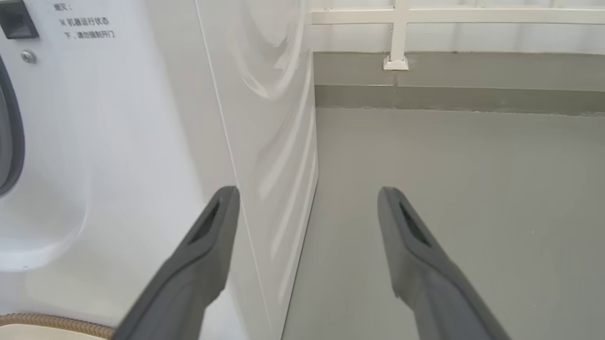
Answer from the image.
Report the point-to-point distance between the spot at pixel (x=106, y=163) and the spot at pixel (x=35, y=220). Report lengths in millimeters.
163

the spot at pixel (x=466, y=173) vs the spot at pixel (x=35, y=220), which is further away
spot at pixel (x=466, y=173)

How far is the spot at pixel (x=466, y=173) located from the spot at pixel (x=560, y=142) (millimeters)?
249

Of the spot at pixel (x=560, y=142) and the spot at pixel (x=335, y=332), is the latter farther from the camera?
No

